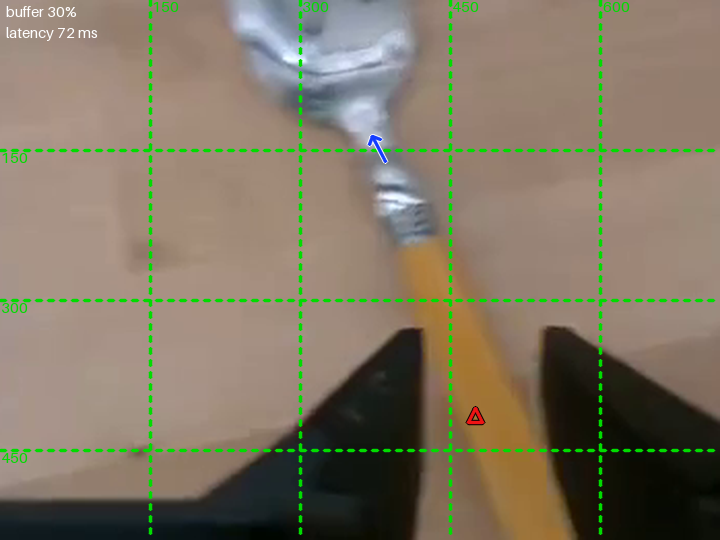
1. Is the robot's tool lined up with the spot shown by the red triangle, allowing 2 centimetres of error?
No
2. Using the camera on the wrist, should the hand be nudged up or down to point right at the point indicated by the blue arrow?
up
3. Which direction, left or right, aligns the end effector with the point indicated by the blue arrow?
left
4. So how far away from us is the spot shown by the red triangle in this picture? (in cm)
15.9
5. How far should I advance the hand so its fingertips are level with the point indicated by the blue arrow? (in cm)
6.7
